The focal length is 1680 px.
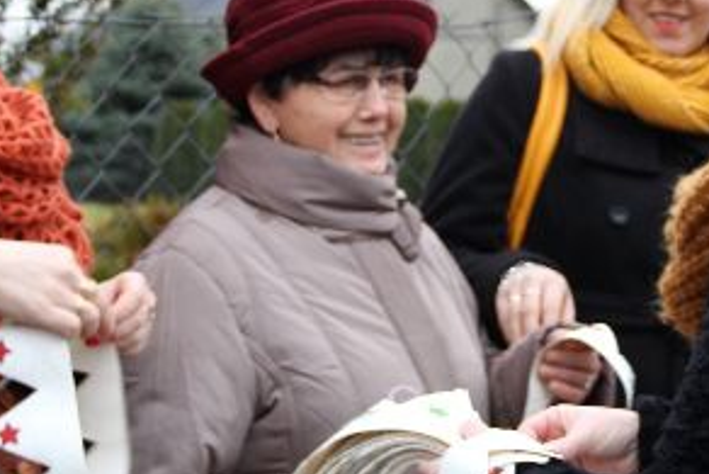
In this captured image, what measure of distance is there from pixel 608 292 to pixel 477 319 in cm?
43

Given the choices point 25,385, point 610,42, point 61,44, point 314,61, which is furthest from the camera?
point 61,44

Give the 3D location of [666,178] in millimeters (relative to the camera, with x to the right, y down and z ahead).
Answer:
(665, -125, 3548)

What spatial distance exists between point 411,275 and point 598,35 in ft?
2.94

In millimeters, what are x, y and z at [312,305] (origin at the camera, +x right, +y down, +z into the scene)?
(-69, 112, 2792)

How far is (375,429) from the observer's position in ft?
7.02

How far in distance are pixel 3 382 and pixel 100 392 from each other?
0.19 meters

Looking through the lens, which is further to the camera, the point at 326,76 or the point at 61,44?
the point at 61,44

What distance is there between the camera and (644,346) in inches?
136

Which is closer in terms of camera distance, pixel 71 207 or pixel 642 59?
pixel 71 207

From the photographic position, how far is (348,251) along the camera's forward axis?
290cm

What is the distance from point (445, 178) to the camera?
144 inches

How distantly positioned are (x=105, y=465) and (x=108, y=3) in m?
1.99

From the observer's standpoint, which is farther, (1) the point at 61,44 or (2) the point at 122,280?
(1) the point at 61,44

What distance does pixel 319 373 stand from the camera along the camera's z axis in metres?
2.70

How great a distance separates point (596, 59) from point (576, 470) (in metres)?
1.65

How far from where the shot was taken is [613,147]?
354cm

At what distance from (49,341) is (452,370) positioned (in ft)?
2.42

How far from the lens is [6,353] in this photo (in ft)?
8.07

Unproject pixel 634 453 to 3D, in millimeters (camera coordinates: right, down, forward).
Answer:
(394, 304, 2342)

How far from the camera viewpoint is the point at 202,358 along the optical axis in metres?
2.66

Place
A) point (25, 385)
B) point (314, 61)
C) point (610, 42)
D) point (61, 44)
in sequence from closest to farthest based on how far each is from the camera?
point (25, 385) → point (314, 61) → point (610, 42) → point (61, 44)

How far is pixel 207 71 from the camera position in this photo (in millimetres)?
3030
